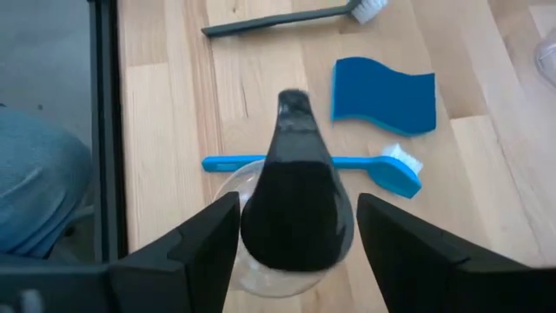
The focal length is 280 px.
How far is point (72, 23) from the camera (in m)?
1.251
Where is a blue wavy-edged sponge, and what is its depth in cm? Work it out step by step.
Position in the image: (385, 96)
Endpoints: (332, 85), (434, 107)
Apparent size = √((434 − 332)² + (107 − 85)²) = 104 px
Real size ≈ 10.6 cm
Depth = focal length × real size ÷ apparent size = 280 × 10.6 ÷ 104 = 28.5 cm
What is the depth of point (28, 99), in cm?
118.1
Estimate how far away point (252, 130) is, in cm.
28.1
